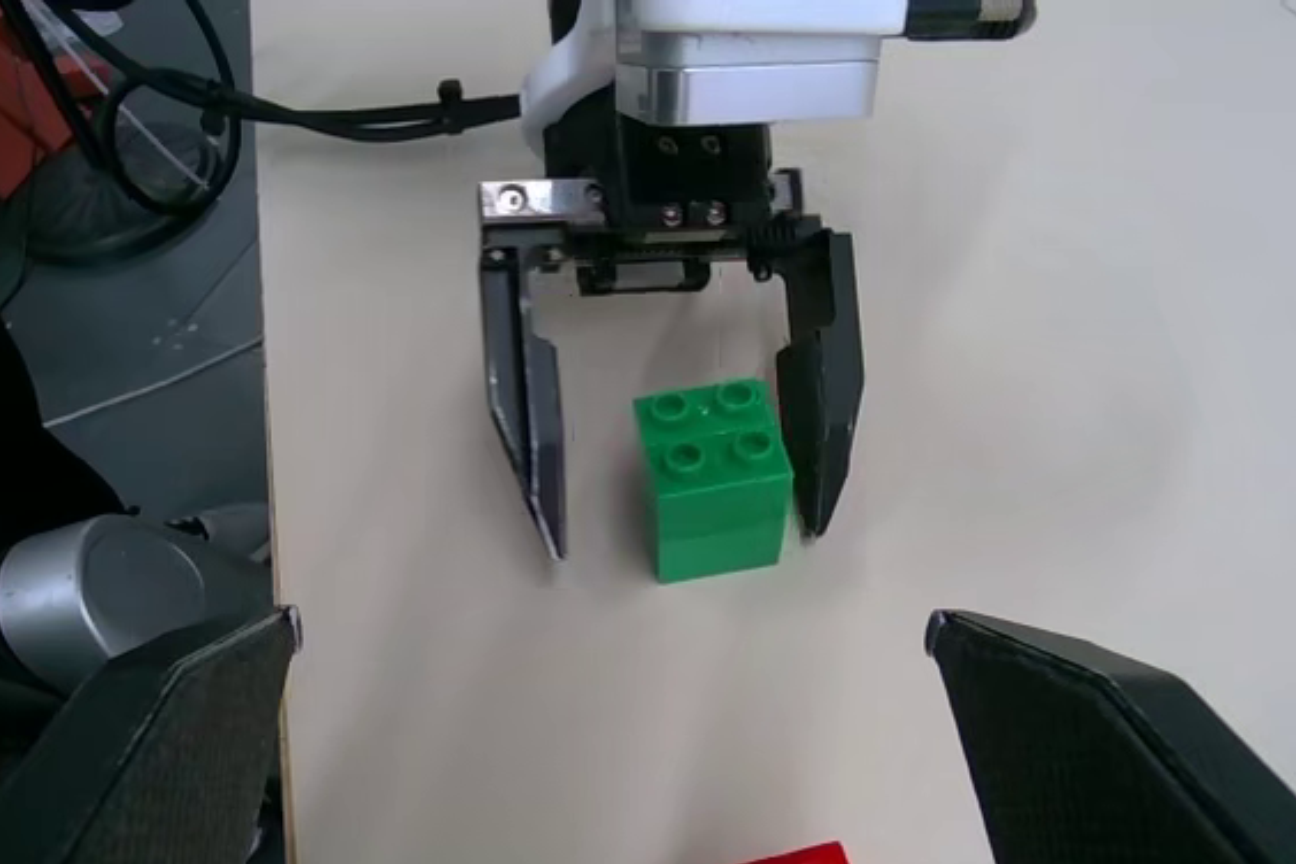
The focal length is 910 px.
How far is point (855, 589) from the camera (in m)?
0.219
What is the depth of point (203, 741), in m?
0.076
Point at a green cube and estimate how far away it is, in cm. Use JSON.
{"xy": [718, 465], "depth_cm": 19.9}
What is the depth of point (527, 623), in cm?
22.4
